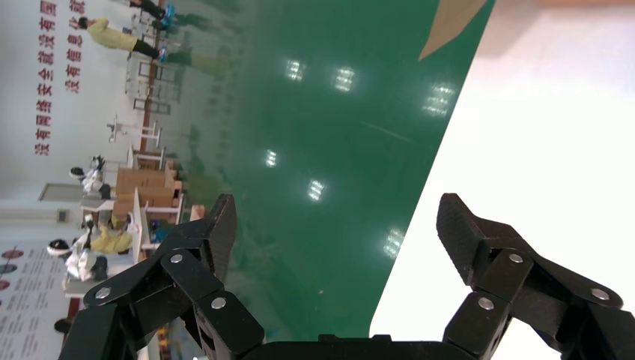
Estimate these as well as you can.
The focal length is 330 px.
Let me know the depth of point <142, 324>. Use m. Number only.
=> 0.100
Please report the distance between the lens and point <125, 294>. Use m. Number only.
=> 0.092
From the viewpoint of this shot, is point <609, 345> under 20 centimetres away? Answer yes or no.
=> Yes.
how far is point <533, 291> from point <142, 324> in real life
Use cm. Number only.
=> 12.1
